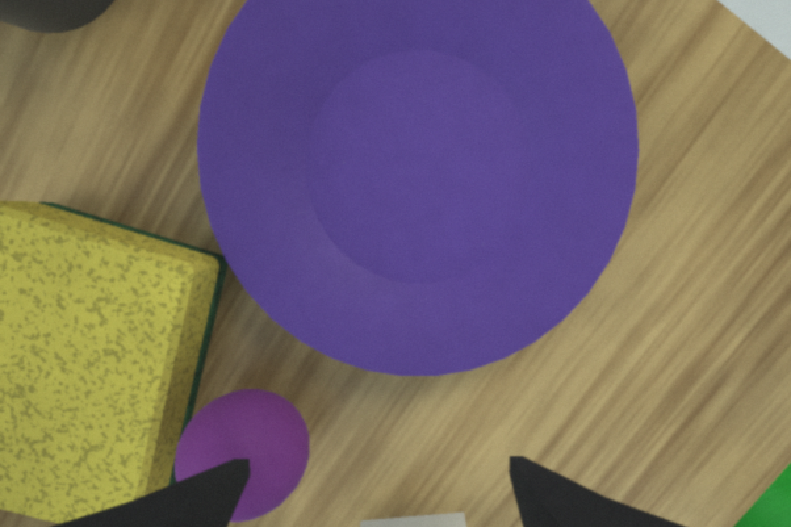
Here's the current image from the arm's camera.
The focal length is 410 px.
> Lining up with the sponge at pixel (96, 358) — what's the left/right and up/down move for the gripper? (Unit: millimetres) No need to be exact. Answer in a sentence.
Correction is 91 mm to the left and 28 mm up.
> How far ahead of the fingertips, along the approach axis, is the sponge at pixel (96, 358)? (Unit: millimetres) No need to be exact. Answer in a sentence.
I'd say 15 mm.
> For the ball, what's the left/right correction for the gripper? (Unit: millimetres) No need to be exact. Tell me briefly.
Close to 40 mm to the left.
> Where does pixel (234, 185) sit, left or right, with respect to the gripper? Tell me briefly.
Left, as far as I can tell.
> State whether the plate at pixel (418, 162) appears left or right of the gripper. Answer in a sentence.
I'm going with right.
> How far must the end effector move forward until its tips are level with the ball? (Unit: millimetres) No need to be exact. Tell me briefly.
6 mm or so.
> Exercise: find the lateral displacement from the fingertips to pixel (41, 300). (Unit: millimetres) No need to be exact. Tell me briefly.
Approximately 105 mm to the left.
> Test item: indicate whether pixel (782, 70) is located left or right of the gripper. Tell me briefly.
Looks like right.
